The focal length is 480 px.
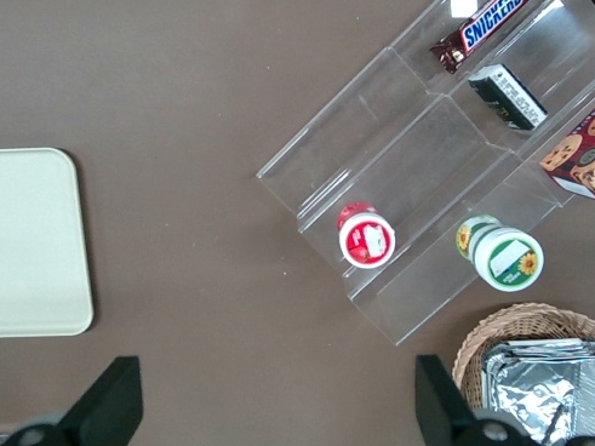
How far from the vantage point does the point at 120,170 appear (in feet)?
2.004

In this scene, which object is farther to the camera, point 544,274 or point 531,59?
point 544,274

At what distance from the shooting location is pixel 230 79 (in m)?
0.578

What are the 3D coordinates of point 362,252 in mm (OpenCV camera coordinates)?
(58, 26, 430)

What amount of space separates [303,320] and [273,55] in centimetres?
34.2

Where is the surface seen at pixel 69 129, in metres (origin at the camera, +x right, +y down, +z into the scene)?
(-0.283, -0.117, 0.602)

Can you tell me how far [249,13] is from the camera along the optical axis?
559 millimetres

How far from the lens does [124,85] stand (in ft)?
1.926

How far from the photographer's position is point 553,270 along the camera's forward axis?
0.612 meters

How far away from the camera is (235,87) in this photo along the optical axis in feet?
1.903

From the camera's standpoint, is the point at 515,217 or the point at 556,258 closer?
the point at 515,217

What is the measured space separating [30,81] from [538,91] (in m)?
0.612

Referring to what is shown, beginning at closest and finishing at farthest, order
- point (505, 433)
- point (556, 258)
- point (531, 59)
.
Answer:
point (505, 433)
point (531, 59)
point (556, 258)

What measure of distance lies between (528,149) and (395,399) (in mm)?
370

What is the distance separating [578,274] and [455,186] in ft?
0.646

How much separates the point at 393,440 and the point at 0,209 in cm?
60.2

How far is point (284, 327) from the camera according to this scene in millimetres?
648

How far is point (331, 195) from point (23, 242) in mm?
402

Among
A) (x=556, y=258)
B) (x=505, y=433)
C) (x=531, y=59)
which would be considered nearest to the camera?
(x=505, y=433)

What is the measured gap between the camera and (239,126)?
1.939 feet

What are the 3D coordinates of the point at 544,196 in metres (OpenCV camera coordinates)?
(0.289, -0.031, 0.555)

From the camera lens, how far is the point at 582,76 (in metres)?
0.545
